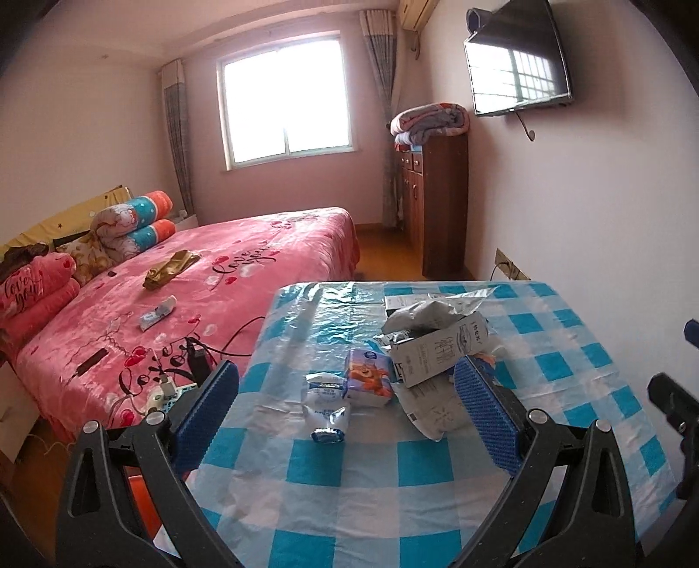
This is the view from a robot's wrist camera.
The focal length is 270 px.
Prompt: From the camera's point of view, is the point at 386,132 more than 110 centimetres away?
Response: Yes.

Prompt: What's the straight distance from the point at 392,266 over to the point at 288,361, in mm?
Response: 1684 millimetres.

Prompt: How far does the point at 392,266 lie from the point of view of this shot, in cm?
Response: 197.5 centimetres.

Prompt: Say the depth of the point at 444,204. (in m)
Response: 1.580 metres.

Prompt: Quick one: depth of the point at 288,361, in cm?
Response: 36.7 centimetres.

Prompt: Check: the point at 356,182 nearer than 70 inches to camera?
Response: No.

